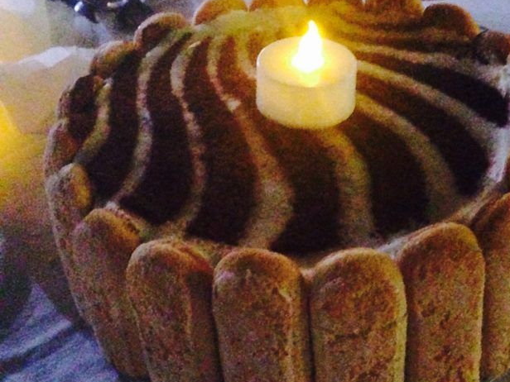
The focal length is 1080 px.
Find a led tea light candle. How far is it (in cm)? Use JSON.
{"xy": [306, 81], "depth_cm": 45.0}
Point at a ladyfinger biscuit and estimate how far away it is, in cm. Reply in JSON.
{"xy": [443, 317], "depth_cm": 42.1}
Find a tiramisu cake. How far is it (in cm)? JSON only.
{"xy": [312, 212], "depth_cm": 43.4}
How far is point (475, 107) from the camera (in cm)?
48.6
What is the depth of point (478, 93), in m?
0.49
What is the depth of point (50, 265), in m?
0.51
